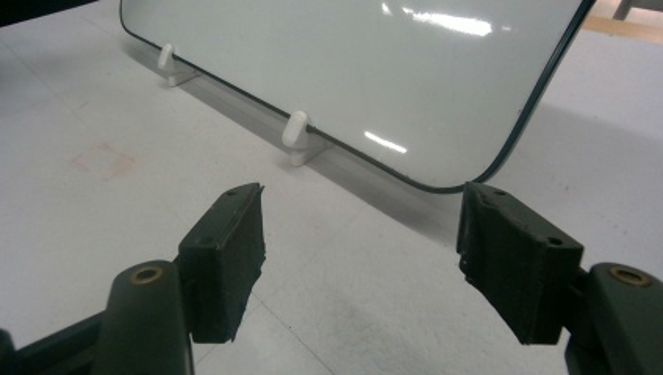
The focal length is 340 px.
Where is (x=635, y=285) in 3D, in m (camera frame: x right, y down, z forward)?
(0.056, 0.018, 0.062)

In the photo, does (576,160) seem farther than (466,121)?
Yes

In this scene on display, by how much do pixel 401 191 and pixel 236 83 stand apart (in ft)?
0.462

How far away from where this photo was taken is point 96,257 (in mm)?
185

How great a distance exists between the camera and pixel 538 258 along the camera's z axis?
6.9cm

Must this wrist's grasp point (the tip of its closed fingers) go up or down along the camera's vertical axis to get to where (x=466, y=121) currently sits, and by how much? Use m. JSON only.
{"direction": "up", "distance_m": 0.037}

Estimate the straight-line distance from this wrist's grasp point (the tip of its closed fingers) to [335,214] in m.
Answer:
0.083

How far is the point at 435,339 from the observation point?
144mm

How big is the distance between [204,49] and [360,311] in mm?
230

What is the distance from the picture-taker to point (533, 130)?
230 mm

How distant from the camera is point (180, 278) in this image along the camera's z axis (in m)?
0.068

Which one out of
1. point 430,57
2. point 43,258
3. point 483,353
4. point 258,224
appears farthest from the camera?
point 43,258

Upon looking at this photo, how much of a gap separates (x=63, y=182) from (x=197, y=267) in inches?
8.82

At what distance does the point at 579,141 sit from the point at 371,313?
0.180 meters

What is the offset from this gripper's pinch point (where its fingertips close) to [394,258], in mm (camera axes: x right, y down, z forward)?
(24, 30, 60)

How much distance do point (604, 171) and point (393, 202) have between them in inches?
5.06

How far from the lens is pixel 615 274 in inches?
2.53

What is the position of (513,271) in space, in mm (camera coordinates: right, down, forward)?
(41, 19, 76)

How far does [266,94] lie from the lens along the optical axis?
0.748 feet

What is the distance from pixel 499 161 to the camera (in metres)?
0.151

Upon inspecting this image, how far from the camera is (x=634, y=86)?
0.837 ft

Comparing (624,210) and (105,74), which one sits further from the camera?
(105,74)

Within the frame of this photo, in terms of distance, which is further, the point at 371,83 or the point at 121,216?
the point at 121,216

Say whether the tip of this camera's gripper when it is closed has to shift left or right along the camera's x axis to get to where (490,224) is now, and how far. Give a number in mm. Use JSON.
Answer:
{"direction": "right", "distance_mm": 31}

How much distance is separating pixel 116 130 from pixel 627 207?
0.345 metres

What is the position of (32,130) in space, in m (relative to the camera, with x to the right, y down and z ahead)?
(-0.243, -0.046, 0.274)

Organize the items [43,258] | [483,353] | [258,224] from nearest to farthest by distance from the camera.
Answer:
[258,224]
[483,353]
[43,258]
